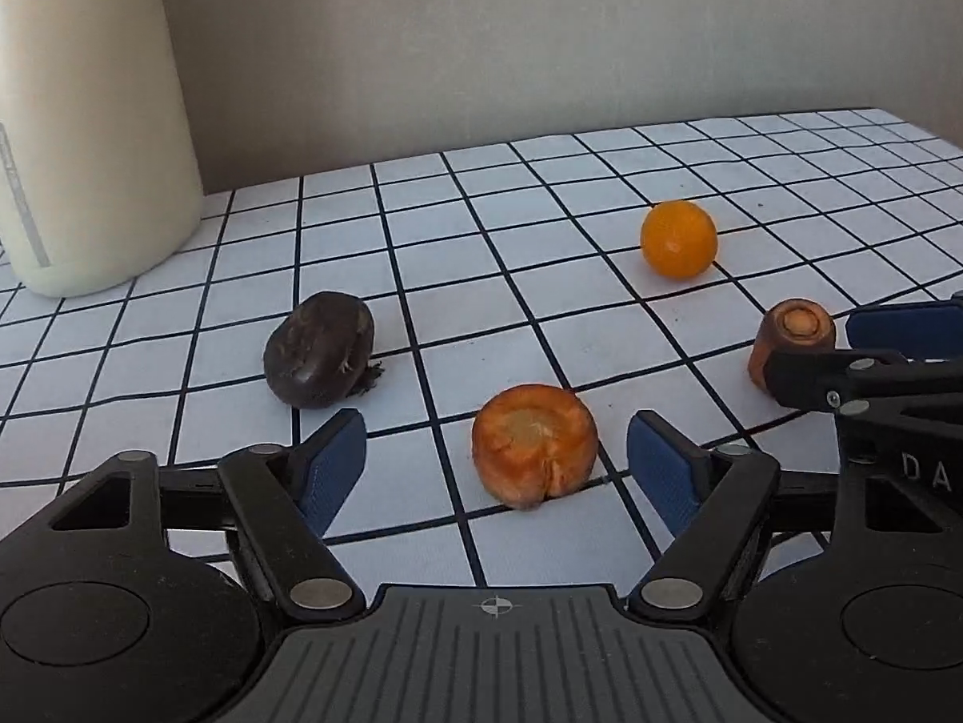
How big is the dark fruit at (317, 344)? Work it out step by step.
Actual size ≈ 3.8 cm
Opposite edges: (310, 296), (328, 405)
Size in pixels = √((328 − 310)² + (405 − 296)²) = 110 px
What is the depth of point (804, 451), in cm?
17.0
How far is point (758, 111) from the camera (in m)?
0.482
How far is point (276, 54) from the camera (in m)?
0.363
